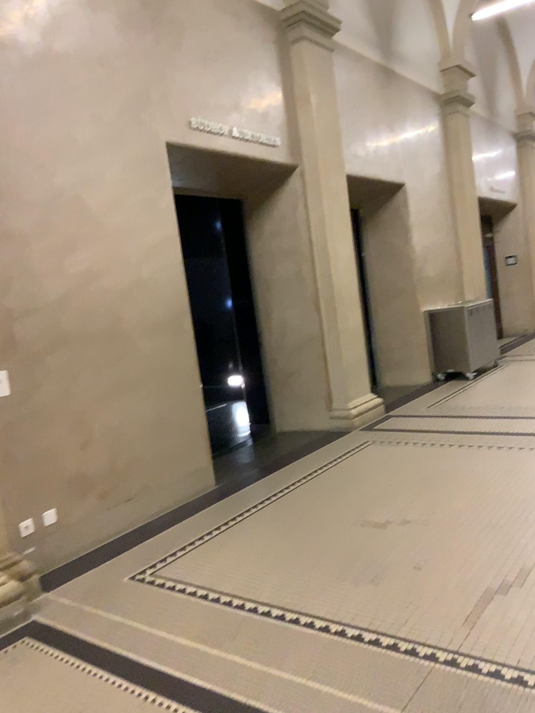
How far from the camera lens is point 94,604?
3.01 meters

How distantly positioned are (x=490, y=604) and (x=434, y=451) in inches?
93.8

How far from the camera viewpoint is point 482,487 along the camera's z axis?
13.0 feet

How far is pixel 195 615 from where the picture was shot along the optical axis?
2779 millimetres

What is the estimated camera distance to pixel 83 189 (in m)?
3.95

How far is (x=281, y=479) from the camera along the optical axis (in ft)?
15.4

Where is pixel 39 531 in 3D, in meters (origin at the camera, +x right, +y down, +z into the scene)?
(-1.35, 1.09, 3.52)

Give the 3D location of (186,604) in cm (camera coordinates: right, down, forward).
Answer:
(-39, 125, 289)

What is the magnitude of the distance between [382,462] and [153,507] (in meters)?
1.82

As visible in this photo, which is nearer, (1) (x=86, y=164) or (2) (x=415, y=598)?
(2) (x=415, y=598)

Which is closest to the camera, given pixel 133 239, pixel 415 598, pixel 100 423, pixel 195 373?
pixel 415 598

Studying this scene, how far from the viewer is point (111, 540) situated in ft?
12.9

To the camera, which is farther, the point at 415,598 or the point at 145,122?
the point at 145,122

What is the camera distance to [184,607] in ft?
9.41

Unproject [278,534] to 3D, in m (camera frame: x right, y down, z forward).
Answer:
(0.08, 1.14, 3.63)

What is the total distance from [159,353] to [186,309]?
23.0 inches

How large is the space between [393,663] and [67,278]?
2864mm

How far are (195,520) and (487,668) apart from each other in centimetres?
229

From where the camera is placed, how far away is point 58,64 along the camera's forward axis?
3832 mm

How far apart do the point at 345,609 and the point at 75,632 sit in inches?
49.5

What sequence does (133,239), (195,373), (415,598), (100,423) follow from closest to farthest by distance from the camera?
(415,598), (100,423), (133,239), (195,373)

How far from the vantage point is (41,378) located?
142 inches

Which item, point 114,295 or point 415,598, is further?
point 114,295
